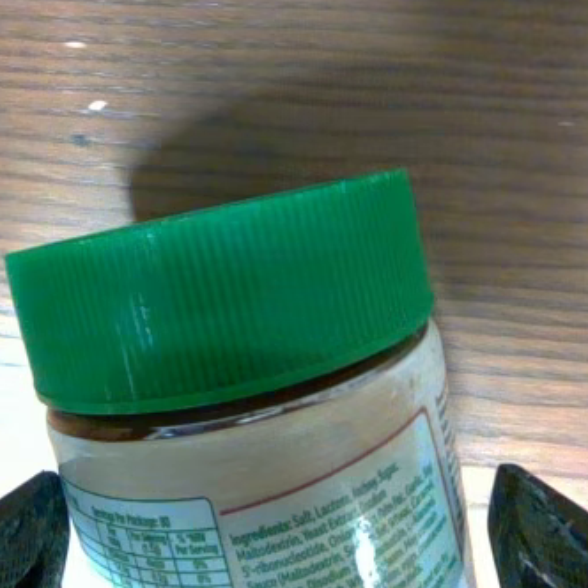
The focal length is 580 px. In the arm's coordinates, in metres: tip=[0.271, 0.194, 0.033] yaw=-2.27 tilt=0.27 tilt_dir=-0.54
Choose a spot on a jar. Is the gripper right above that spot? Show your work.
Jar: pixel (232, 337)
Where the gripper would land: (268, 522)
Error right in the image ≈ -0.003 m
Error up in the image ≈ 0.036 m
Image right, in the arm's axes = (cos(yaw), sin(yaw)) = (cos(-2.27), sin(-2.27)) = (-0.644, -0.765)
Image up, in the arm's axes = (-sin(yaw), cos(yaw)) = (0.765, -0.644)
Move = error right × image right + error up × image up = -0.003 × (-0.644, -0.765) + 0.036 × (0.765, -0.644) = (0.029, -0.021) m
New position = tip + move = (0.271, 0.194) + (0.029, -0.021) = (0.300, 0.173) m
Distance to move = √(0.029² + (-0.021)²) = 0.036 m
Lined up (within 0.02 m)? 0.036 ≥ 0.02, so no
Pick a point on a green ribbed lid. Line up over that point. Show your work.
Green ribbed lid: pixel (190, 310)
Where the gripper would land: (268, 522)
Error right in the image ≈ -0.008 m
Error up in the image ≈ 0.039 m
Image right, in the arm's axes = (cos(yaw), sin(yaw)) = (cos(-2.27), sin(-2.27)) = (-0.644, -0.765)
Image up, in the arm's axes = (-sin(yaw), cos(yaw)) = (0.765, -0.644)
Move = error right × image right + error up × image up = -0.008 × (-0.644, -0.765) + 0.039 × (0.765, -0.644) = (0.035, -0.019) m
New position = tip + move = (0.271, 0.194) + (0.035, -0.019) = (0.306, 0.175) m
Distance to move = √(0.035² + (-0.019)²) = 0.040 m
Lined up before moving (within 0.02 m)? 0.040 ≥ 0.02, so no
